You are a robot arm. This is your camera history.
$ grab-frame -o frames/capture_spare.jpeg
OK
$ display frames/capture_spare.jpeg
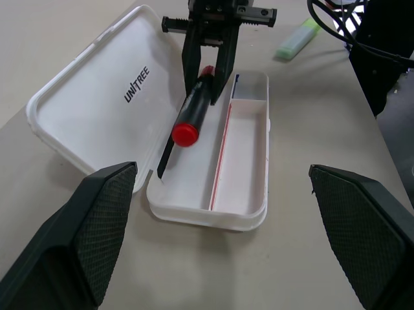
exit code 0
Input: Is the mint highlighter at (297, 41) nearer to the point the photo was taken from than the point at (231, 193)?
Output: Nope
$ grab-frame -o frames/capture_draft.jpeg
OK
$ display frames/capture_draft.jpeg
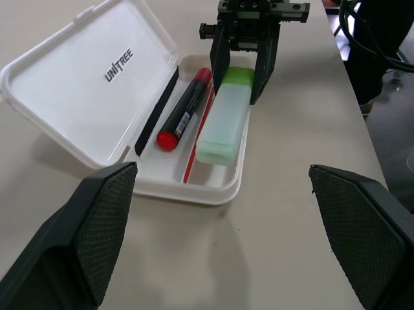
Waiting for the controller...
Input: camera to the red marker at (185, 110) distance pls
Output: Roughly 9.5 inches
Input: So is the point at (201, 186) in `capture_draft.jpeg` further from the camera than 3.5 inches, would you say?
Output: Yep
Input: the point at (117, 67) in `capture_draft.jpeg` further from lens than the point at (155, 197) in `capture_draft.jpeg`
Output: Yep
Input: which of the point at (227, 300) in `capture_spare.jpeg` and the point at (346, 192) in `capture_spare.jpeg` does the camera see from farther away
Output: The point at (227, 300) in `capture_spare.jpeg`
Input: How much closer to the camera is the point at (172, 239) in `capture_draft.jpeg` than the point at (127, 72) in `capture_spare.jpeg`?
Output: 2.3 inches
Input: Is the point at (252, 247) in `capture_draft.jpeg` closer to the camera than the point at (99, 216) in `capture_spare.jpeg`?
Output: Nope
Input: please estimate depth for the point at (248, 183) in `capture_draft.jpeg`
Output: Roughly 7.9 inches
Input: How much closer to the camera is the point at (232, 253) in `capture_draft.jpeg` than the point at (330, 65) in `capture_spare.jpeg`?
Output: 6.8 inches
